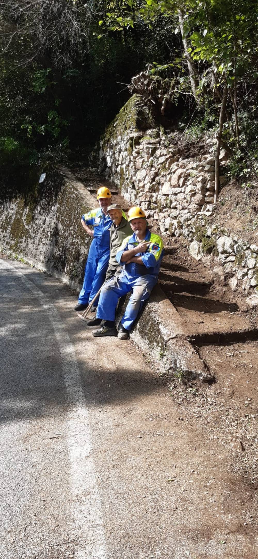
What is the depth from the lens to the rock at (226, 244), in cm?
710.5
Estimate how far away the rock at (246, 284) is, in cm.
641.8
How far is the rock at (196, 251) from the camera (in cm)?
795.7
